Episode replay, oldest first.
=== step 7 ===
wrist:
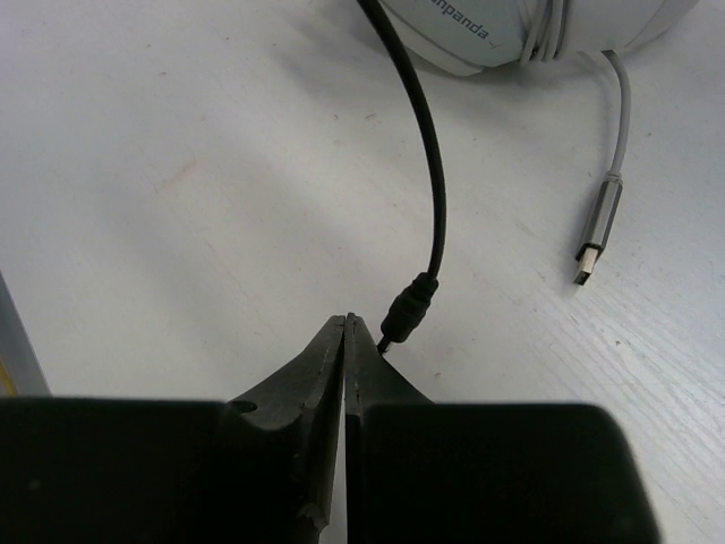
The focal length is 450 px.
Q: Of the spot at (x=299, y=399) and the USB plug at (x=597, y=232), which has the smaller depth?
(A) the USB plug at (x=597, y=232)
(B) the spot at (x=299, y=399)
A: (B) the spot at (x=299, y=399)
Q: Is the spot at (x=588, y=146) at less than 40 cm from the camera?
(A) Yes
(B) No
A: (A) Yes
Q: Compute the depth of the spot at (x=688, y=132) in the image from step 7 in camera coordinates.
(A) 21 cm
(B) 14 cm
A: (A) 21 cm
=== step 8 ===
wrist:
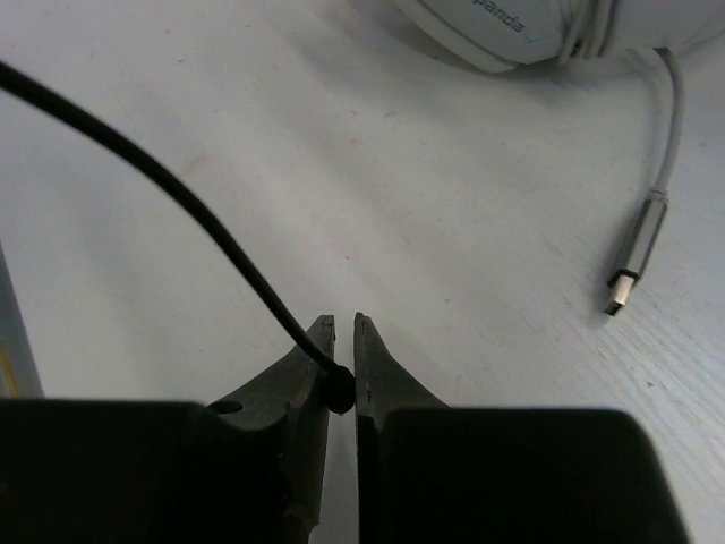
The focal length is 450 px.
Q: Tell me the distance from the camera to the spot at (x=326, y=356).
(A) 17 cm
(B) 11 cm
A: (B) 11 cm
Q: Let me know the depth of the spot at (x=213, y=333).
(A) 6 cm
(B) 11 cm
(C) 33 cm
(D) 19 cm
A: (D) 19 cm
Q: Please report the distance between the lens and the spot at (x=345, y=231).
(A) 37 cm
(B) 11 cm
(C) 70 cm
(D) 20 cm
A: (D) 20 cm
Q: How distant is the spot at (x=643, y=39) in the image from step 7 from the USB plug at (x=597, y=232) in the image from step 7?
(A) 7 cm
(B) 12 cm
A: (B) 12 cm
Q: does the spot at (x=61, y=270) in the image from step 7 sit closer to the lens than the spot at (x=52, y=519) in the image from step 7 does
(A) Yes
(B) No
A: (B) No
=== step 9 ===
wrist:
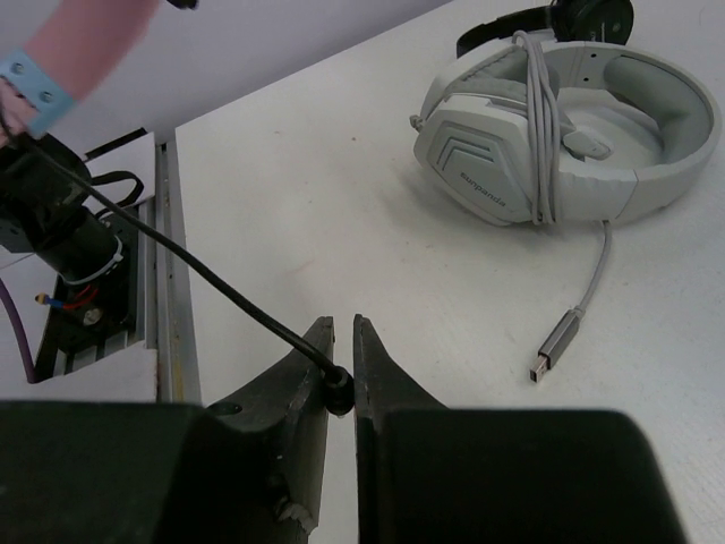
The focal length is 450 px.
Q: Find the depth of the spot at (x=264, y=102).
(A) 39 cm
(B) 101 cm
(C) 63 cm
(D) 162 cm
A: (C) 63 cm
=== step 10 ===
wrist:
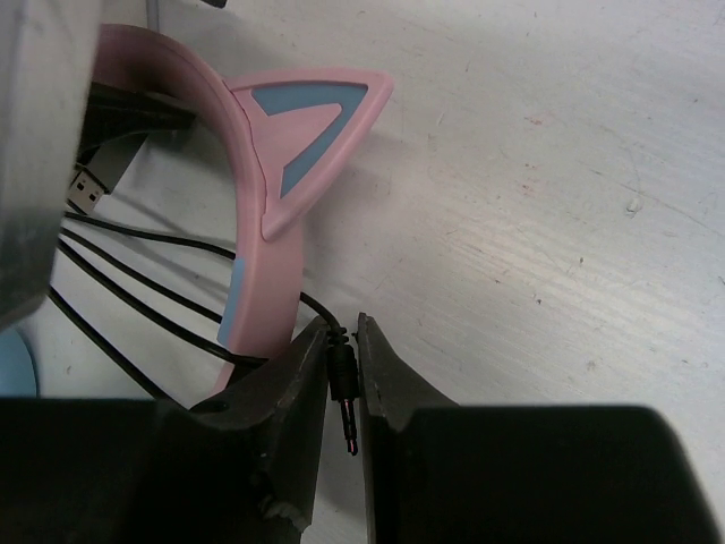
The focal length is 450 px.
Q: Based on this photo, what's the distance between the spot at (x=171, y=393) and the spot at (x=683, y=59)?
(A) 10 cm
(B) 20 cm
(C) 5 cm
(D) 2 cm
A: (B) 20 cm
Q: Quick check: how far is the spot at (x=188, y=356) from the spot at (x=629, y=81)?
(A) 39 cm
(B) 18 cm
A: (B) 18 cm
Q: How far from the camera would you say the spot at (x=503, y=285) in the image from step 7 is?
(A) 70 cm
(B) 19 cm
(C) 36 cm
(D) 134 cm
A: (B) 19 cm
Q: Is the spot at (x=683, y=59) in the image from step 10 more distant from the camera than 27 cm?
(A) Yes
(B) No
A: (B) No
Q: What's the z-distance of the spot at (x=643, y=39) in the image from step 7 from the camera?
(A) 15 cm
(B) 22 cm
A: (B) 22 cm
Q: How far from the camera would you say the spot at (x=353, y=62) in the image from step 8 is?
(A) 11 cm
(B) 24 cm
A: (B) 24 cm
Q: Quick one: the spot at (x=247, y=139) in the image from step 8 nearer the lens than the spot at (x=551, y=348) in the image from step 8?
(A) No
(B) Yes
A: (A) No
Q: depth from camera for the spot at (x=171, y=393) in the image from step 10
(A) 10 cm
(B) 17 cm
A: (B) 17 cm
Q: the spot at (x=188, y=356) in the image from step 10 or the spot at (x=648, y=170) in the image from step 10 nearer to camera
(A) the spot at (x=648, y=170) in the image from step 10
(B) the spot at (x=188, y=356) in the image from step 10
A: (A) the spot at (x=648, y=170) in the image from step 10
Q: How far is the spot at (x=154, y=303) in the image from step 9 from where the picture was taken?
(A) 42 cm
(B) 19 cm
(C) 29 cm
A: (A) 42 cm
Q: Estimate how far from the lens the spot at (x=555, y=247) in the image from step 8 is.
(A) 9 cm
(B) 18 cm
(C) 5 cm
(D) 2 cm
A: (B) 18 cm
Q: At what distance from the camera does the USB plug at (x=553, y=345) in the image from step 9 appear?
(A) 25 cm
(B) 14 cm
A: (A) 25 cm
